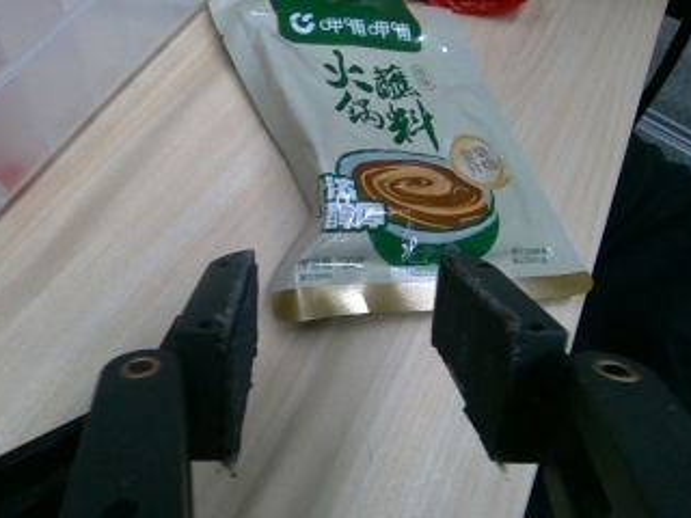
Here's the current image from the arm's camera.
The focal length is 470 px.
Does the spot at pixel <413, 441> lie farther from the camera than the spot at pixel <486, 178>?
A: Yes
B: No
B

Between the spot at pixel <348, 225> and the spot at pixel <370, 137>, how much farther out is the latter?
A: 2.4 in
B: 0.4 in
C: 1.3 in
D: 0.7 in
C

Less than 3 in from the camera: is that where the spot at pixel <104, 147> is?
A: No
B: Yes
A

